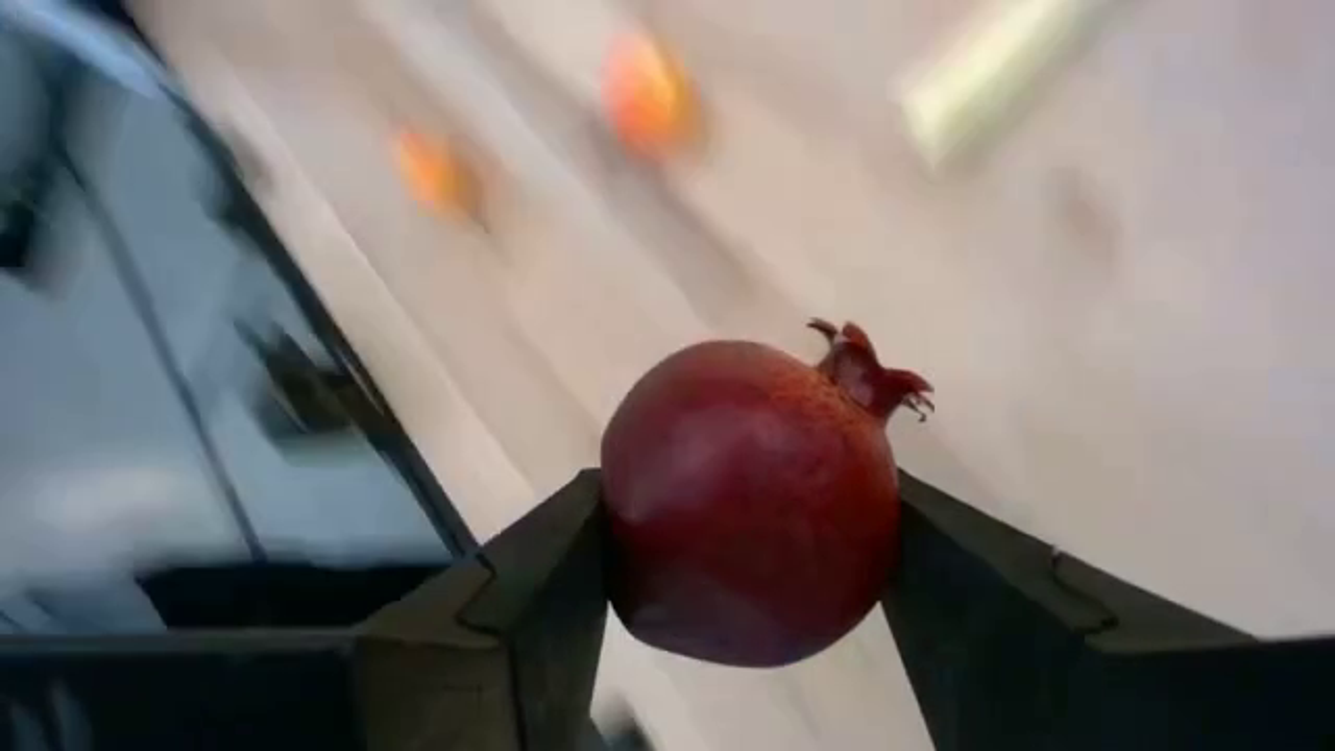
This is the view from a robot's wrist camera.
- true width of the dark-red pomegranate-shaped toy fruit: 1.6 inches.
